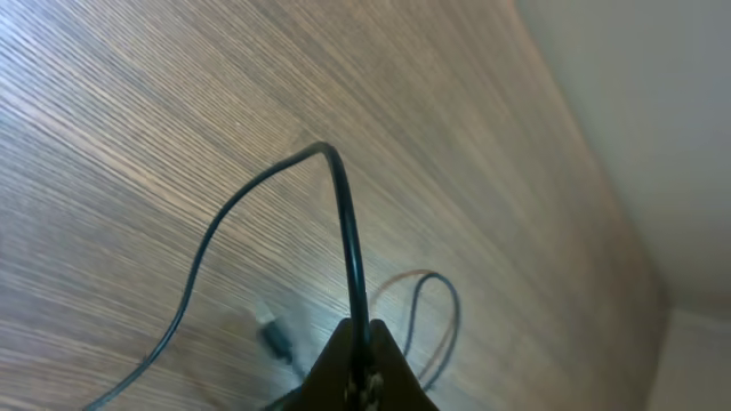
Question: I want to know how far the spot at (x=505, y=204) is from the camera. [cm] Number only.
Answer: 42.6

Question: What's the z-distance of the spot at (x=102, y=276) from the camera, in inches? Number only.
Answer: 8.1

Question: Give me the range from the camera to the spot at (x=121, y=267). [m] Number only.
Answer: 0.212

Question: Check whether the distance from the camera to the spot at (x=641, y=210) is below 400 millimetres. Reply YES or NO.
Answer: NO

